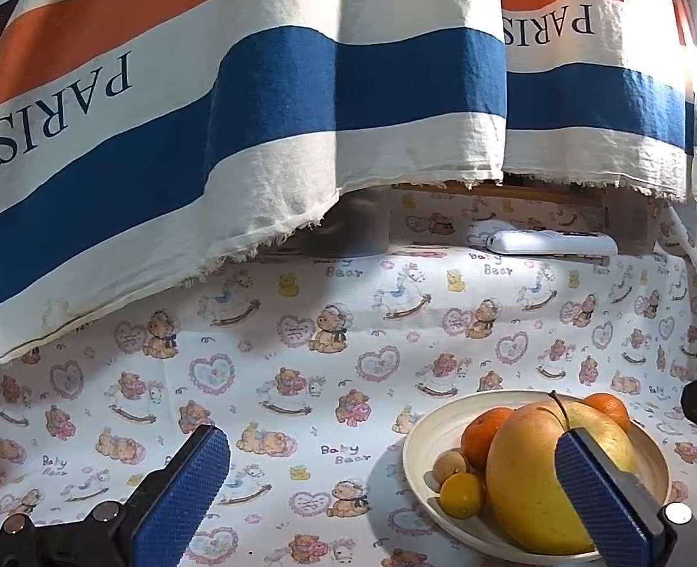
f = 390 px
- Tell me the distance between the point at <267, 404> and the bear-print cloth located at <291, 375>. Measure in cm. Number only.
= 3.3
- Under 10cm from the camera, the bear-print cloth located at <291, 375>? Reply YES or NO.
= NO
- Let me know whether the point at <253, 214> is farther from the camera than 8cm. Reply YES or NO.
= YES
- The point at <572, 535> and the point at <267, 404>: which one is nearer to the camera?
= point at <572, 535>
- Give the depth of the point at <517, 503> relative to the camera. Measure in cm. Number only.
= 15.7
